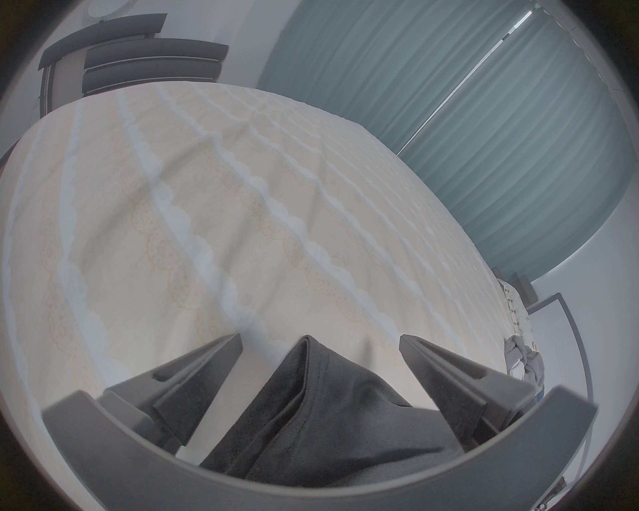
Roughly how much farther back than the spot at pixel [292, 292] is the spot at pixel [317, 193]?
77 millimeters
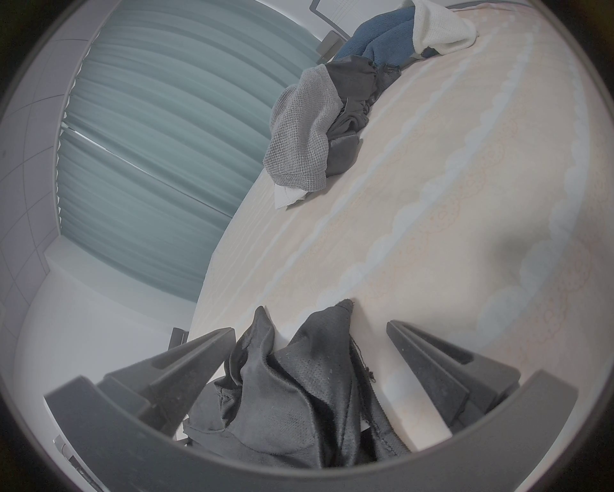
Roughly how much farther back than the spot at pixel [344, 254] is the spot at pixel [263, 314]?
56 millimeters
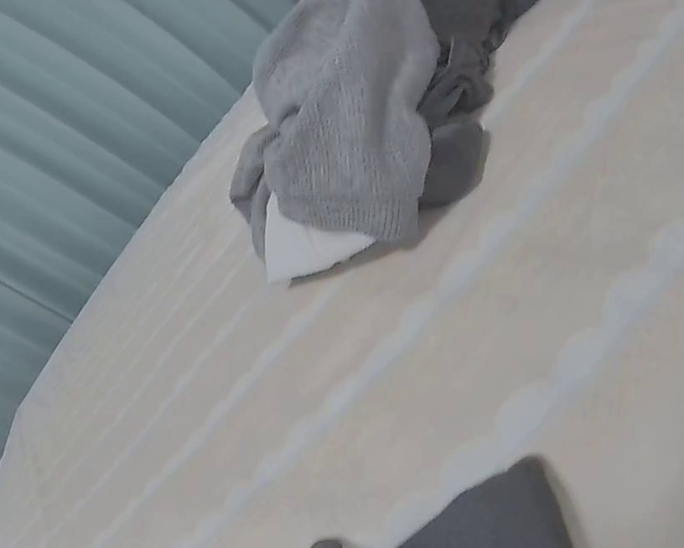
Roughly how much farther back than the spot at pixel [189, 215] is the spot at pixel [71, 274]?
564 millimeters
